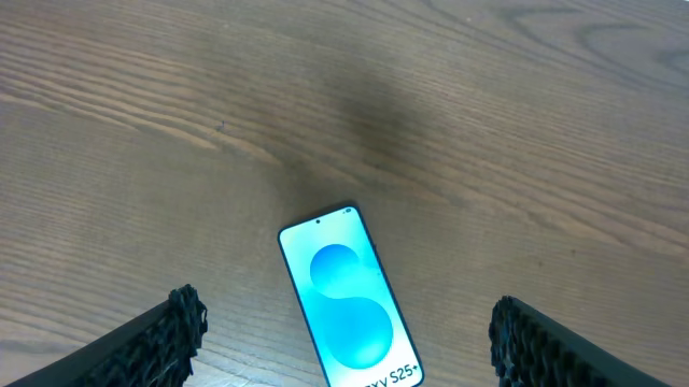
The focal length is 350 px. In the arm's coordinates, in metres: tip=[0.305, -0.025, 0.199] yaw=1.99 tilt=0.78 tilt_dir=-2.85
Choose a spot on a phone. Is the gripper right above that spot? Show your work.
Phone: pixel (369, 358)
Going straight down, the gripper lands at: (313, 311)
Gap right in the image ≈ 0.045 m
Gap up in the image ≈ -0.036 m
Image right, in the arm's axes = (cos(yaw), sin(yaw)) = (cos(1.99), sin(1.99)) = (-0.407, 0.913)
Image up, in the arm's axes = (-sin(yaw), cos(yaw)) = (-0.913, -0.407)
Move = gap right × image right + gap up × image up = 0.045 × (-0.407, 0.913) + (-0.036) × (-0.913, -0.407) = (0.015, 0.056) m
New position = tip + move = (0.305, -0.025) + (0.015, 0.056) = (0.320, 0.031) m
Length of the move = √(0.015² + 0.056²) = 0.058 m
Lined up (within 0.02 m)? 0.058 ≥ 0.02, so no
